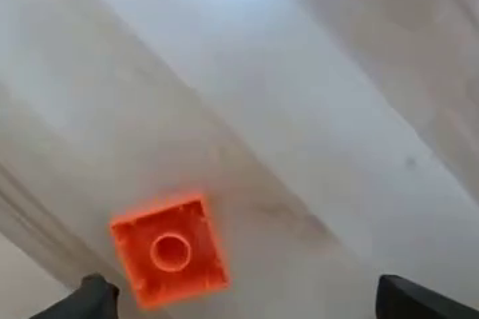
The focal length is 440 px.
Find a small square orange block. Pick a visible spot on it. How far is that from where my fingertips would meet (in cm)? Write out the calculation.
Where the fingertips would meet: at (251, 299), depth ≈ 10.9 cm
Small square orange block: at (166, 240), depth ≈ 16.0 cm
Ahead = object depth − fingertip depth = 16.0 − 10.9 = 5.1 cm
Right of the fingertips ≈ -2.6 cm
Down from the fingertips ≈ -1.3 cm
Distance = √(ahead² + right² + down²) = √(5.1² + (-2.6)² + (-1.3)²) = 5.9 cm
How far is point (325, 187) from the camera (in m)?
0.154
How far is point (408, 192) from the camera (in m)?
0.153
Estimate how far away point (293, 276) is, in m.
0.165
